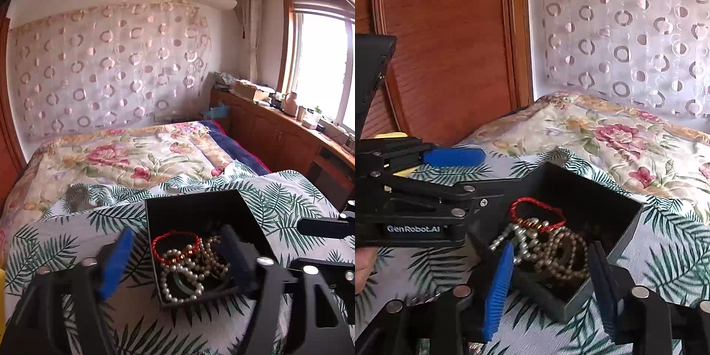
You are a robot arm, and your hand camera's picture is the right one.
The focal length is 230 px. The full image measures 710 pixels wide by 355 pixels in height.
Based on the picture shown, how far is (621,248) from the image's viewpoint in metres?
0.199

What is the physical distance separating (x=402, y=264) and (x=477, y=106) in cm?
101.7

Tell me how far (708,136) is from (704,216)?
657 millimetres

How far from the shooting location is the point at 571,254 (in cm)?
21.3

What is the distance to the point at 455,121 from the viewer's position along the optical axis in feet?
3.434

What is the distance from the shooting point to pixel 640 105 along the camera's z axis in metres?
1.790

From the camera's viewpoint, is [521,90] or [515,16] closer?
[515,16]

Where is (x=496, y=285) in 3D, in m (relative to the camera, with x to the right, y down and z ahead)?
(-0.014, 0.040, 0.079)

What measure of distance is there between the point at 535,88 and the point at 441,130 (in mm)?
1563

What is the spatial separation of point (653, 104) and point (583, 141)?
1197 millimetres

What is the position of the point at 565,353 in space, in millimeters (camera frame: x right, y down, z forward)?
(25, 148, 154)

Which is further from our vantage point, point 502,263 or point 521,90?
point 521,90

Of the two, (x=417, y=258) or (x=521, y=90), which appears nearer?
(x=417, y=258)

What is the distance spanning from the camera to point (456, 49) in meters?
0.902

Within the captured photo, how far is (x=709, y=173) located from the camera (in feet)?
2.458

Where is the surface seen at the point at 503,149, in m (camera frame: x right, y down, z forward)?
(-0.112, -0.110, 0.891)

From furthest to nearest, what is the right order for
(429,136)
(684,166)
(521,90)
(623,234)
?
(521,90)
(429,136)
(684,166)
(623,234)

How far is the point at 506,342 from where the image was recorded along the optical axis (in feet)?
0.548

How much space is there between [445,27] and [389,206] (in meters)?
1.023

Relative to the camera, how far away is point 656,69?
5.035ft

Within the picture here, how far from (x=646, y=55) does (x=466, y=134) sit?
4.952 feet

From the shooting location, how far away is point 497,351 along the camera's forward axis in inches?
6.30

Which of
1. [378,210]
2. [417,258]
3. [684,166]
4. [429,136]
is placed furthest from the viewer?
[429,136]
